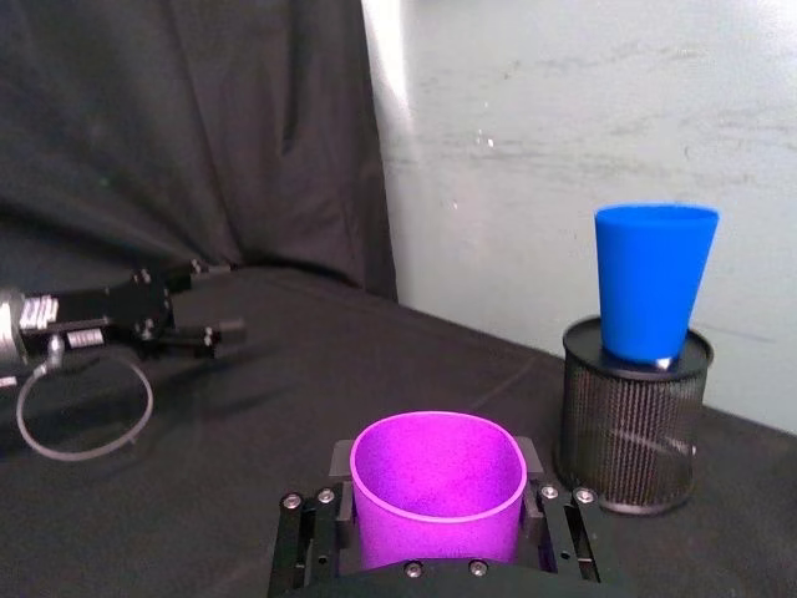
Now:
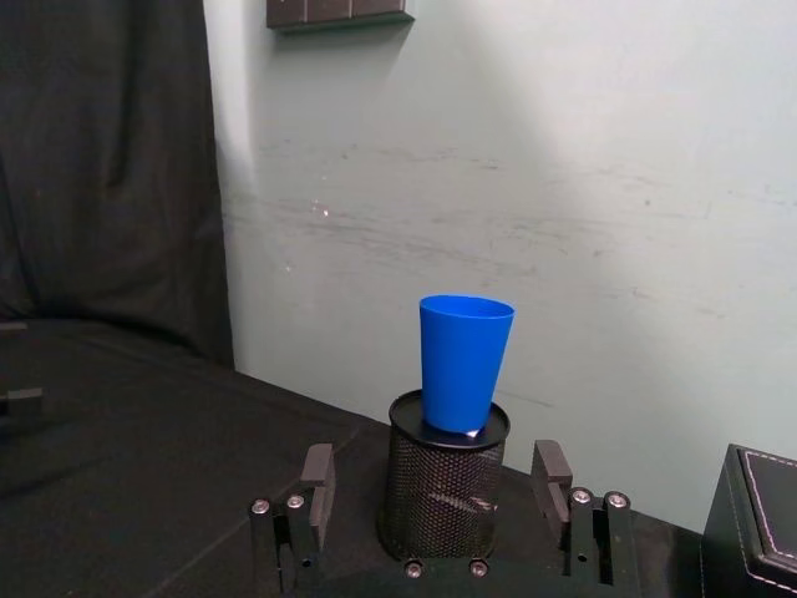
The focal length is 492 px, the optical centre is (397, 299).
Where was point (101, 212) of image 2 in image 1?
[283, 168]
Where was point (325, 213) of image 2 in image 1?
[490, 143]
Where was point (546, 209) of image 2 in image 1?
[766, 96]
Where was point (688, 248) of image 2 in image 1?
out of view
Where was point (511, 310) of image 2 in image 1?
[714, 215]
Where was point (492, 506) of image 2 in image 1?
[690, 448]
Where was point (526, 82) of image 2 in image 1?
out of view
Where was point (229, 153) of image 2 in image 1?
[391, 96]
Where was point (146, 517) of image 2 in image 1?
[334, 435]
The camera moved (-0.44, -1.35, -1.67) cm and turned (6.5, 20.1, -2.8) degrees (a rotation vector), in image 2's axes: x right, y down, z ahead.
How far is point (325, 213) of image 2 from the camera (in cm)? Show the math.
Same point in image 1: (490, 143)
Lens distortion: small
Without the rotation = (490, 143) rotated by (-6.5, -20.1, 2.8) degrees = (321, 204)
Shift in y = 204 - 213 = -9 px, too small to triangulate
Depth ≈ 85.4 cm
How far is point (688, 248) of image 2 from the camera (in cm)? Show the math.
Same point in image 1: out of view, so can't triangulate
Depth ≈ 57.9 cm
